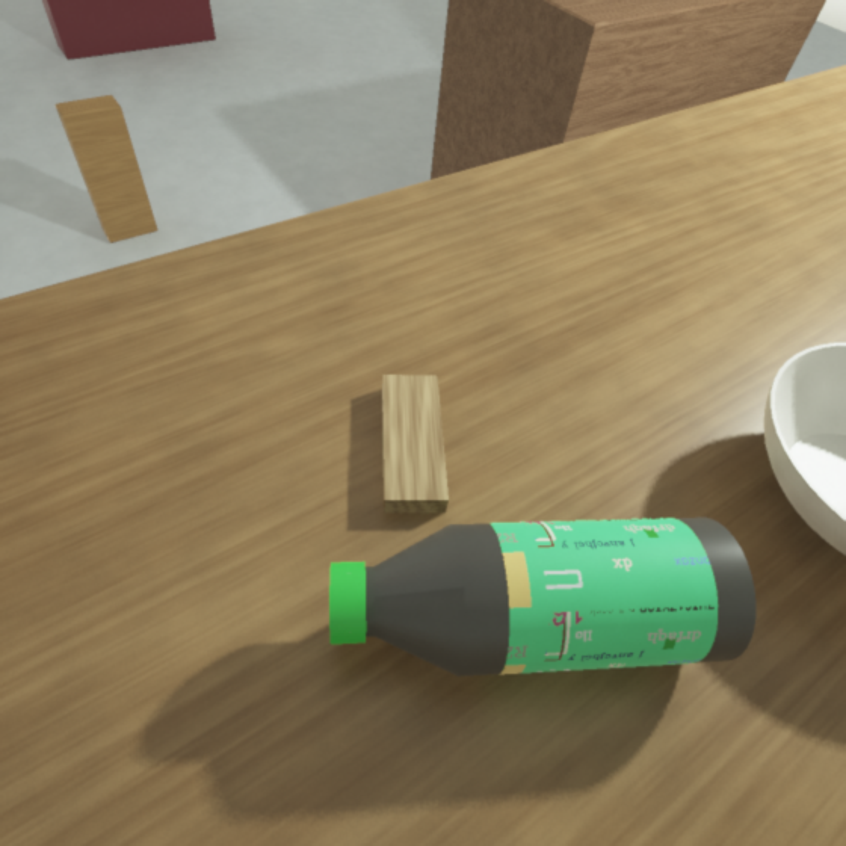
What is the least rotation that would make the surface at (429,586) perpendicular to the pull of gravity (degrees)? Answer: 29°
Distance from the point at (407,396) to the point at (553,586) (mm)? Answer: 141 millimetres
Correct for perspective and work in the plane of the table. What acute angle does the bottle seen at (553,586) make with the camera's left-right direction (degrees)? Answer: 4°
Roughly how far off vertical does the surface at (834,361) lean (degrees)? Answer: 21°
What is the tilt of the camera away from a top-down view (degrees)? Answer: 39°
